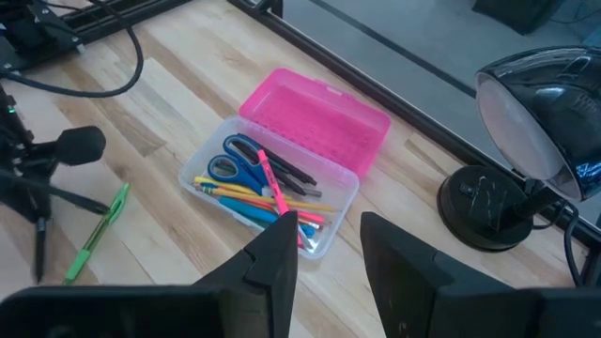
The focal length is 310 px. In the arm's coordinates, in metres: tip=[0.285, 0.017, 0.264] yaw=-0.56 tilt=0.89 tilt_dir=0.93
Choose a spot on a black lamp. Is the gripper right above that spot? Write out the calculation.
Black lamp: at (539, 85)
Going straight down, the gripper lands at: (285, 309)
Gap right in the image ~ 0.160 m
Gap up in the image ~ 0.121 m
Image right, in the arm's axes = (cos(yaw), sin(yaw)) = (cos(-0.56), sin(-0.56)) = (0.847, -0.531)
Image up, in the arm's axes = (-sin(yaw), cos(yaw)) = (0.531, 0.847)
Move = gap right * image right + gap up * image up = 0.160 * (0.847, -0.531) + 0.121 * (0.531, 0.847) = (0.200, 0.018) m
Goal = tip + move = (0.285, 0.017) + (0.200, 0.018) = (0.485, 0.035) m
Length of the move = sqrt(0.200**2 + 0.018**2) = 0.201 m
Lined up (within 0.02 m)? 0.201 >= 0.02, so no
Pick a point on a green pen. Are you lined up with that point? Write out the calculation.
Green pen: at (111, 216)
Going straight down, the gripper lands at: (285, 309)
Gap right in the image ~ -0.230 m
Gap up in the image ~ 0.106 m
Image right, in the arm's axes = (cos(yaw), sin(yaw)) = (cos(-0.56), sin(-0.56)) = (0.847, -0.531)
Image up, in the arm's axes = (-sin(yaw), cos(yaw)) = (0.531, 0.847)
Move = gap right * image right + gap up * image up = -0.230 * (0.847, -0.531) + 0.106 * (0.531, 0.847) = (-0.139, 0.212) m
Goal = tip + move = (0.285, 0.017) + (-0.139, 0.212) = (0.146, 0.229) m
Length of the move = sqrt((-0.139)**2 + 0.212**2) = 0.254 m
Lined up (within 0.02 m)? 0.254 >= 0.02, so no
